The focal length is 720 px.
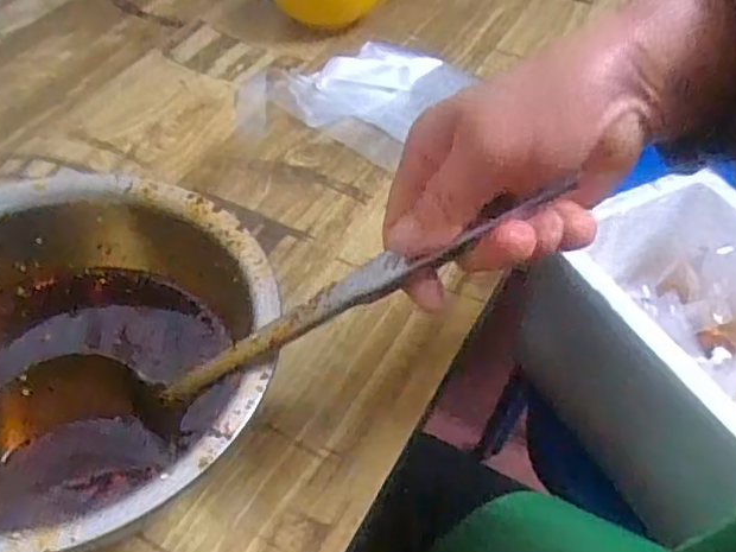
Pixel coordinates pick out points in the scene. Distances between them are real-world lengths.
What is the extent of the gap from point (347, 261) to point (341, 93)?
0.190 meters

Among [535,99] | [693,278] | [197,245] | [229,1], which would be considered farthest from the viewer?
[229,1]

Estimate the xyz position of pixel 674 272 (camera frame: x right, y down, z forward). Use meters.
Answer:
(0.303, -0.003, 0.730)

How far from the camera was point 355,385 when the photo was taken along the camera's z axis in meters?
0.421

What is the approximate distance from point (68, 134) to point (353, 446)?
0.358 m

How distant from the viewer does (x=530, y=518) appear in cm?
57.6

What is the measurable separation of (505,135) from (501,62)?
1.414 ft

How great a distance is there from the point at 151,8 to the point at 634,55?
56.7 cm

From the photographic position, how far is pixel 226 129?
22.68 inches

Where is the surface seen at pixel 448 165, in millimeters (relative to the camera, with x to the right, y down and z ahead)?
(30, -42, 279)

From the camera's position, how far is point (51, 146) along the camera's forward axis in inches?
22.15

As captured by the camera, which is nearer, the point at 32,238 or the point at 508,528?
the point at 32,238

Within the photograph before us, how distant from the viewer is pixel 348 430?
0.403m

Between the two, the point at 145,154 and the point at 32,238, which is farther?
the point at 145,154

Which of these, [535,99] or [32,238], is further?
[32,238]

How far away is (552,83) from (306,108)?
357mm

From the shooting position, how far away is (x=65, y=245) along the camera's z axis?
16.51 inches

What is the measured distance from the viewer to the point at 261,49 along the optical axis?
0.656 m

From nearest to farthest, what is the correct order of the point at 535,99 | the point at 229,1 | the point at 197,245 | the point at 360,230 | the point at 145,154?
the point at 535,99 → the point at 197,245 → the point at 360,230 → the point at 145,154 → the point at 229,1

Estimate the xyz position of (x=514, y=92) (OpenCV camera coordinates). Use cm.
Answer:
(5.4, -6.8, 27.2)

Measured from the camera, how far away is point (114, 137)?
0.577 m

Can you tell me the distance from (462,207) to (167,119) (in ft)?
1.236

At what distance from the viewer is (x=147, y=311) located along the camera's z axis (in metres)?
0.445
